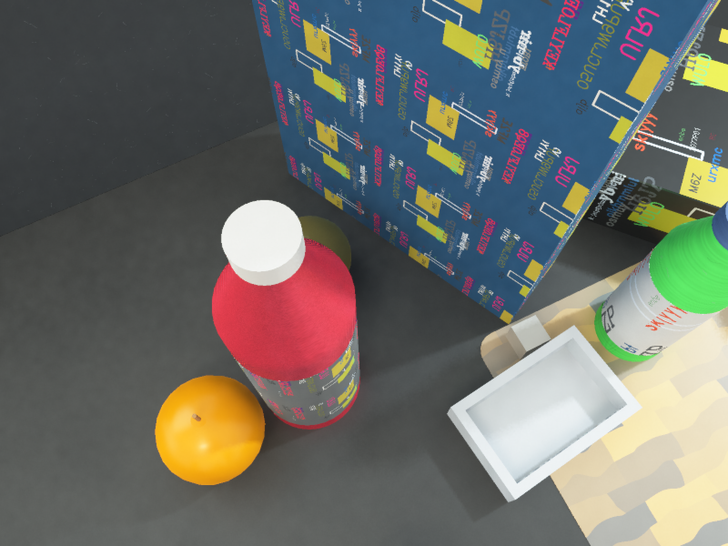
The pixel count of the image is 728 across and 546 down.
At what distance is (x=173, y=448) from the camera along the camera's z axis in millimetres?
352

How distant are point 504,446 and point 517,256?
129 mm

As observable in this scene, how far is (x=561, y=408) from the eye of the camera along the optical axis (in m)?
0.410

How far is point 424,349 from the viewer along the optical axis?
431 millimetres

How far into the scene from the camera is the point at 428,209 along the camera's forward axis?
0.387 metres

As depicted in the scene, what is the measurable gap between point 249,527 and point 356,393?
0.106 m

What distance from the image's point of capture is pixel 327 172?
443mm

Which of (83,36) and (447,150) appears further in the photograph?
(83,36)

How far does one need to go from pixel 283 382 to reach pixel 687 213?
0.301 meters

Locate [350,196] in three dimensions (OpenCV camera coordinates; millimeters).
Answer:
(-10, -56, 447)

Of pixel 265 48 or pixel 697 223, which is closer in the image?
pixel 697 223

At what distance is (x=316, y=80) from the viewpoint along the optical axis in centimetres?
35.7

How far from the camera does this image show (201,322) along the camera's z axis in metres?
0.441

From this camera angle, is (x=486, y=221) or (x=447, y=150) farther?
(x=486, y=221)

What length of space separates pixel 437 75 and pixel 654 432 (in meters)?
0.280

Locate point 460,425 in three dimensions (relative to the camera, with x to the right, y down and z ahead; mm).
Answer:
(62, 98, 394)

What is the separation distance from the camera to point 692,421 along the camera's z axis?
409mm
